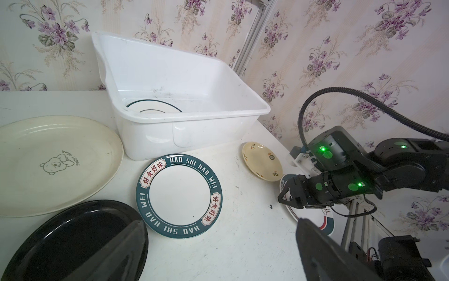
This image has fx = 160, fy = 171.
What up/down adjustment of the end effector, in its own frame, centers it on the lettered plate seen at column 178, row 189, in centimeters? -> 16.2 centimeters down
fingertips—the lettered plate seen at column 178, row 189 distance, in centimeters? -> 27.5 centimeters
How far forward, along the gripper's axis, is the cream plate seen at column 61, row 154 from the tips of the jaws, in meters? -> 0.197 meters
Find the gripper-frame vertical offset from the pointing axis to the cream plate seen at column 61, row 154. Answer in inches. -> 2.8 inches down
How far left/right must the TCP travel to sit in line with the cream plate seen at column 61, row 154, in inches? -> 11.8 inches left
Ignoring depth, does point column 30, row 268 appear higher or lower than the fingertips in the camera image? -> lower
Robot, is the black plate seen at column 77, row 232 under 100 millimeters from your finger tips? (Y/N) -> N
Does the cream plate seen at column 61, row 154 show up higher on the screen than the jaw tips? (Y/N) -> Y
